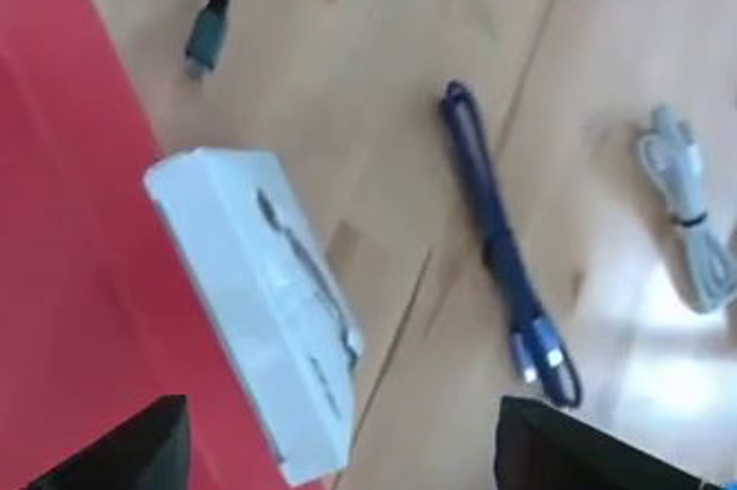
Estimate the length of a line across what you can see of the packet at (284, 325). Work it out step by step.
Actual size ≈ 8.3 cm
Opposite edges: (201, 149), (347, 458)
Apparent size = √((347 − 201)² + (458 − 149)²) = 342 px
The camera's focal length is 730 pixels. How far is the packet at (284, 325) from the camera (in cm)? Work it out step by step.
Depth = focal length × actual size ÷ apparent size = 730 × 8.3 ÷ 342 = 17.7 cm
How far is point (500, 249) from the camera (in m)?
0.319
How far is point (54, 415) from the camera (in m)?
0.238
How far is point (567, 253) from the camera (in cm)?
35.2
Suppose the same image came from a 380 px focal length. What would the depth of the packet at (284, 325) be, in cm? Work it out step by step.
Depth = focal length × actual size ÷ apparent size = 380 × 8.3 ÷ 342 = 9.2 cm
